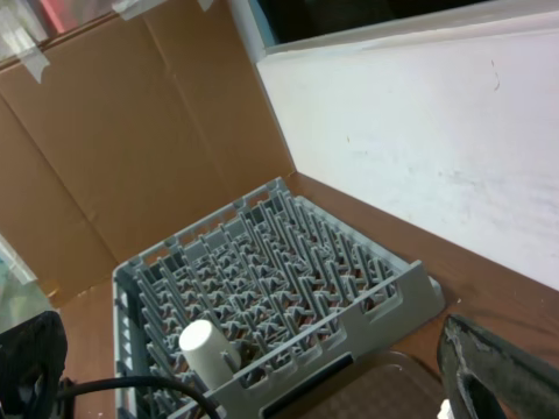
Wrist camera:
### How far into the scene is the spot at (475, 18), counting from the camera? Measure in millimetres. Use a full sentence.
From where the picture was taken, the spot at (475, 18) is about 473 millimetres away.

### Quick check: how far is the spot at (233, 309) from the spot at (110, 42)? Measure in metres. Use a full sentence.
The real-world distance between the spot at (233, 309) and the spot at (110, 42) is approximately 0.696 metres.

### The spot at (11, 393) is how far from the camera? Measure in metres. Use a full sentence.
The range from the camera to the spot at (11, 393) is 0.074 metres.

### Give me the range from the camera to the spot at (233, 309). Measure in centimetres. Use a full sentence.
Relative to the camera, the spot at (233, 309) sits at a depth of 72.6 centimetres.

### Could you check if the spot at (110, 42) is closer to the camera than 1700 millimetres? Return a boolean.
True

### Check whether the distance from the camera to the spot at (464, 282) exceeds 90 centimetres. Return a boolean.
False

